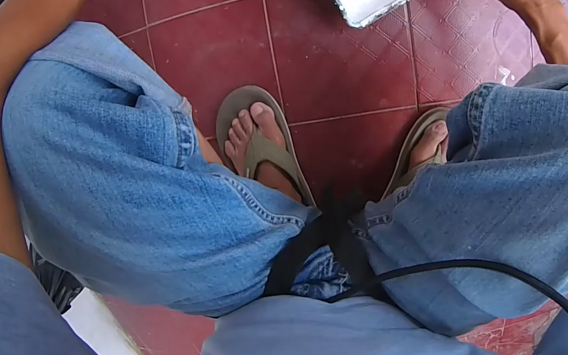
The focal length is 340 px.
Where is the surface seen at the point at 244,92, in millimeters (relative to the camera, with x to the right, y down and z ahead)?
(-60, -119, 473)

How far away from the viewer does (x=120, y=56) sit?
20.9cm

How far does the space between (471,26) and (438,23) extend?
0.174 ft

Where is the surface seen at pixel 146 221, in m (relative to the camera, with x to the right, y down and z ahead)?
(-0.088, 0.029, 0.199)

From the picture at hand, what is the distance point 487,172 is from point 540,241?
5.0 cm

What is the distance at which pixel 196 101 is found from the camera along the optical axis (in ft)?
1.696

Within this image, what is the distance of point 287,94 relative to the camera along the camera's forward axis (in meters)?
0.487

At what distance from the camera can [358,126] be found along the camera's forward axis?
49.5 cm

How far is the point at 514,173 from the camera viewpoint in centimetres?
14.2

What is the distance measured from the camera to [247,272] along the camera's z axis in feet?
0.956

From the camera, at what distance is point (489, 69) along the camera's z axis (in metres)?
0.412

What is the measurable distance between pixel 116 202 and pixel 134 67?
0.329 feet

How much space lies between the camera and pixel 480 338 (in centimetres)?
67.0

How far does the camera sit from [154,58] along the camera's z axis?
0.490 m

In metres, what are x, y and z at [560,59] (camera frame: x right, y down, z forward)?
(0.249, -0.105, 0.217)

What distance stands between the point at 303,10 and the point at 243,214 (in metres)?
0.314
